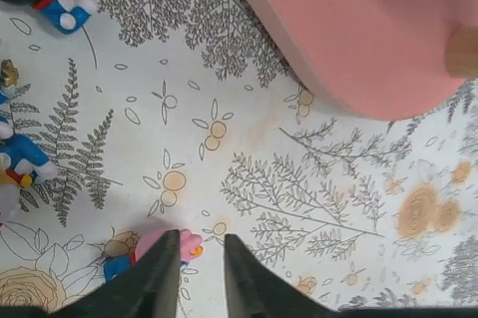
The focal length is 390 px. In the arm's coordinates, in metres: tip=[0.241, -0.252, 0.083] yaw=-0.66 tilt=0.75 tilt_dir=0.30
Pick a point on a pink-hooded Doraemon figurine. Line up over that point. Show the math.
Pink-hooded Doraemon figurine: pixel (191, 250)
Where the gripper would land: (143, 198)
Error right in the picture ≈ 0.017 m
Error up in the picture ≈ -0.024 m
Picture right, in the arm's axes = (cos(yaw), sin(yaw)) = (cos(-0.66), sin(-0.66)) = (0.790, -0.613)
Picture up, in the arm's axes = (-sin(yaw), cos(yaw)) = (0.613, 0.790)
Move = error right × picture right + error up × picture up = 0.017 × (0.790, -0.613) + (-0.024) × (0.613, 0.790) = (-0.001, -0.029) m
Goal = tip + move = (0.241, -0.252) + (-0.001, -0.029) = (0.240, -0.281) m
Distance to move = √((-0.001)² + (-0.029)²) = 0.029 m
Lined up already (within 0.02 m)? 0.029 ≥ 0.02, so no
